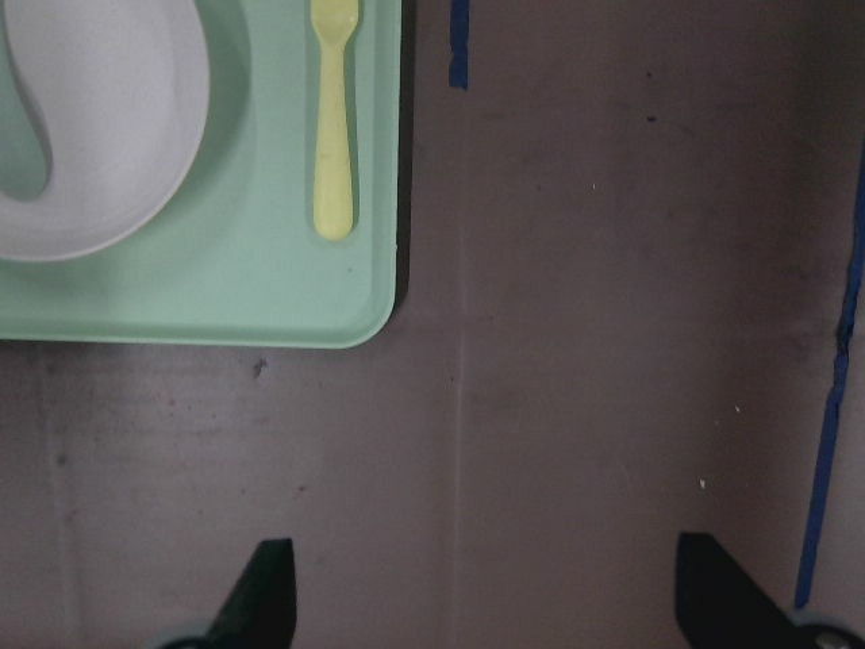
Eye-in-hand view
**Question:** For a straight-on approach to the fork, what lateral and vertical repositioning does the gripper need first?
**Answer:** Left by 6.5 cm and up by 19.8 cm.

**Question:** Let me know the depth of the fork.
**Answer:** Roughly 33.4 cm.

**Question:** How far would my fingertips travel in a straight line to get to the plate located at [110, 75]?
**Answer:** Roughly 32.4 cm.

